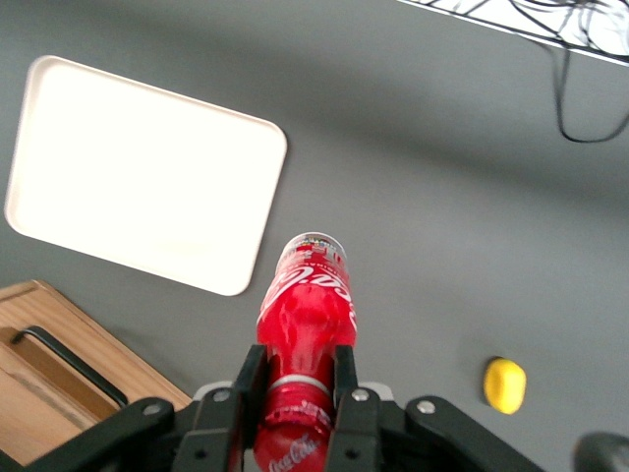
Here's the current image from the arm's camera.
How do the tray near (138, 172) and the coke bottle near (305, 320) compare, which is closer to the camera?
That would be the coke bottle.
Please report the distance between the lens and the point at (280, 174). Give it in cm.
The camera is 56.0 cm from the point at (280, 174).
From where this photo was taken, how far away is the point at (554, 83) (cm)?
Estimated at 53.9 cm.
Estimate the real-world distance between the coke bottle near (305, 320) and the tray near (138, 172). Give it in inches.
Straight line: 19.5 in.
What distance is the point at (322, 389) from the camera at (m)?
It's roughly 0.132 m from the lens.
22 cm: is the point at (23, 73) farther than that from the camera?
yes
